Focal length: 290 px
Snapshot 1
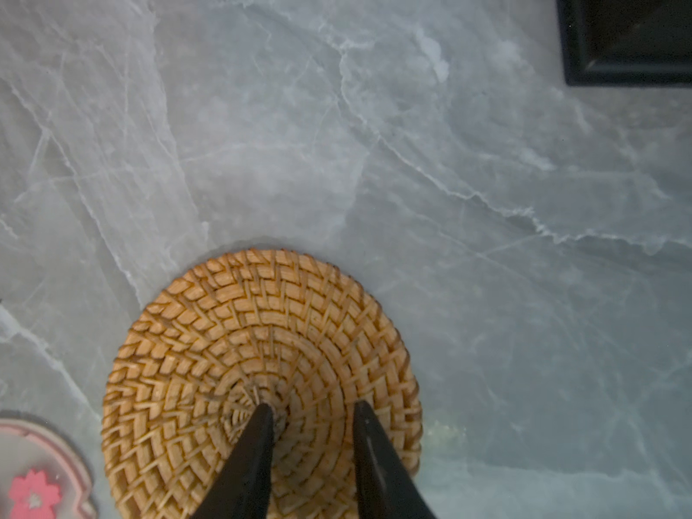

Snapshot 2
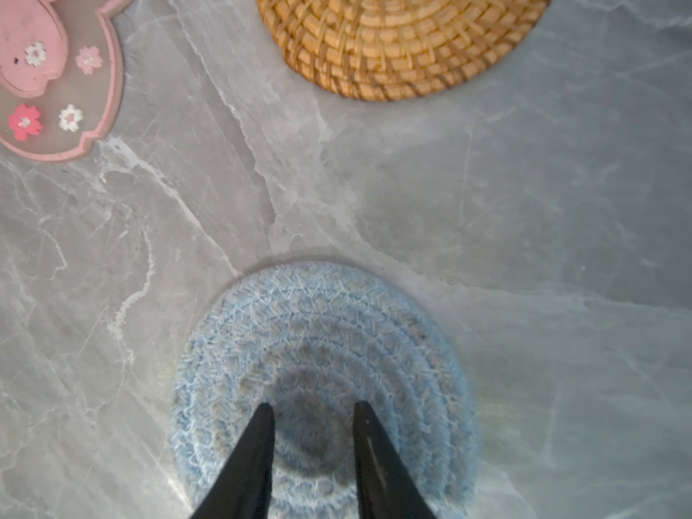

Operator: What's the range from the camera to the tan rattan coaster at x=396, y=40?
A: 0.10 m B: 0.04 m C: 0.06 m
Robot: A
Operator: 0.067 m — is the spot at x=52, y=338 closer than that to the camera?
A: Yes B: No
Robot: B
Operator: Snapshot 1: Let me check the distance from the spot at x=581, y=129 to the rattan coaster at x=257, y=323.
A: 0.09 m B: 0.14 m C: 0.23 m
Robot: B
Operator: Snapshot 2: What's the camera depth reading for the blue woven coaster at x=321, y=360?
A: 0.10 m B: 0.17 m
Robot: A
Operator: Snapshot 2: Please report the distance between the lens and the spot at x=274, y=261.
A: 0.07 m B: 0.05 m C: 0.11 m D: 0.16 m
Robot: C
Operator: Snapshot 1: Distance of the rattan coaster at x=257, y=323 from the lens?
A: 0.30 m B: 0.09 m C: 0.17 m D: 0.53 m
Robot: B
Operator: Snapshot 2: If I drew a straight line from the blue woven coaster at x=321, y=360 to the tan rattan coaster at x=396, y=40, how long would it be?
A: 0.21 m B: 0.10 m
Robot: B
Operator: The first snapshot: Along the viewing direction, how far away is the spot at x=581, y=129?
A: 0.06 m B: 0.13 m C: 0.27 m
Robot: B
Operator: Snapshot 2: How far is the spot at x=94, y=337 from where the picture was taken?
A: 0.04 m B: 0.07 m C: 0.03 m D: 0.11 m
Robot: D
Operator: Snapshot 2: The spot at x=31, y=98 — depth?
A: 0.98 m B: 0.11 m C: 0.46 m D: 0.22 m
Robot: B
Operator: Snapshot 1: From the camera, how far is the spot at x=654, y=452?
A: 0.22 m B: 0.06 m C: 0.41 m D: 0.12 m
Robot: D
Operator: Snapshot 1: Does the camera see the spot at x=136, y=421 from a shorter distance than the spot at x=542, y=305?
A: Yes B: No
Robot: A
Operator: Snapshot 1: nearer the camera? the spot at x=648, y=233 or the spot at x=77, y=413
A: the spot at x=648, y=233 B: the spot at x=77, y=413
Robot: B
